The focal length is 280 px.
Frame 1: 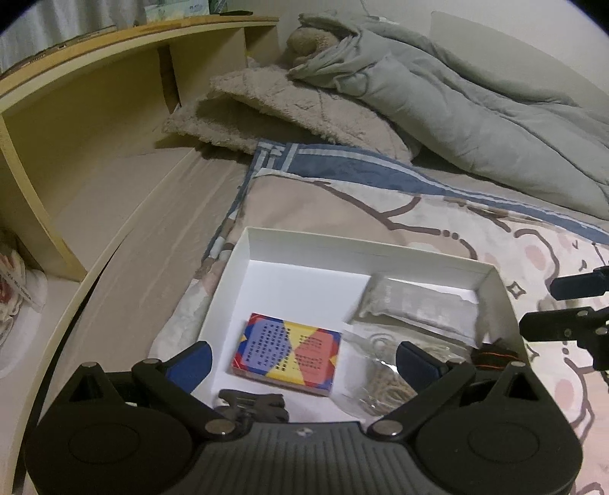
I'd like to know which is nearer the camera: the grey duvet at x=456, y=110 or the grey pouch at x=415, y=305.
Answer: The grey pouch.
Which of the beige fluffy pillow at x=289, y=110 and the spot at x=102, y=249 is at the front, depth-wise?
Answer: The spot at x=102, y=249.
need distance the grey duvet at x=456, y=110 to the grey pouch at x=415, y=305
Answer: Approx. 0.479 metres.
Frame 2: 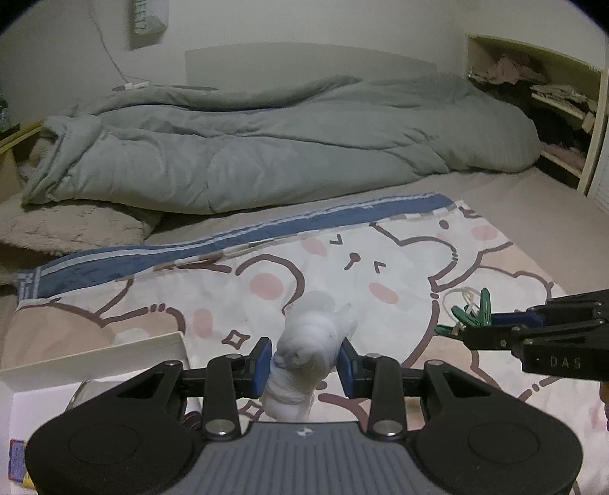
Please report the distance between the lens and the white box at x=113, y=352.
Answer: Approx. 0.281 metres.
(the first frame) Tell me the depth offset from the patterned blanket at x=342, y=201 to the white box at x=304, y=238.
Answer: Approx. -0.099 metres.
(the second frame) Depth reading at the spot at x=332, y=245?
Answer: Approx. 0.463 metres.
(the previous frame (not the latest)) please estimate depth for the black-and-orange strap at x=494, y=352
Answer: Approx. 0.214 metres.
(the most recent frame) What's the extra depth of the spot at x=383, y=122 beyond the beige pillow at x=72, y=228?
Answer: Approx. 0.297 metres.
